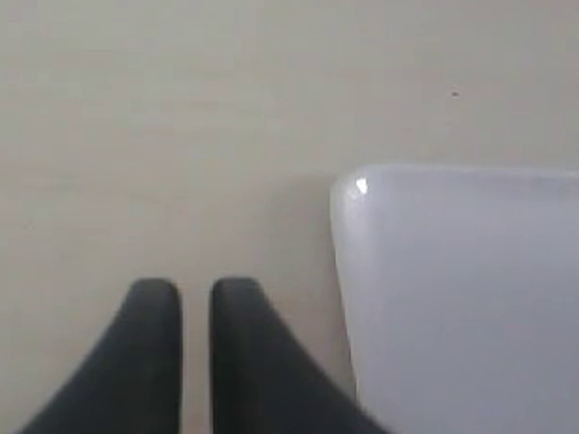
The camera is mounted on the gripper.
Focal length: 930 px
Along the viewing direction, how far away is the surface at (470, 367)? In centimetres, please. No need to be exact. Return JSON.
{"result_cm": 36}

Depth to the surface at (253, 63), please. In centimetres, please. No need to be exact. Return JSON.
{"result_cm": 48}

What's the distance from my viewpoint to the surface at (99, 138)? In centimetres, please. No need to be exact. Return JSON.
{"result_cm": 43}

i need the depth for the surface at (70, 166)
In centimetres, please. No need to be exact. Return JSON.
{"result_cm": 42}

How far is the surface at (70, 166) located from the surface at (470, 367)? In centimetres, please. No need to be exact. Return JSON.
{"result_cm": 19}

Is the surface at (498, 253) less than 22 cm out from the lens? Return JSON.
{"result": false}

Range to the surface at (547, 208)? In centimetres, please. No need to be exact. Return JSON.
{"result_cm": 42}

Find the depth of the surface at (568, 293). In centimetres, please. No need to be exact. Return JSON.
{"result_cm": 39}

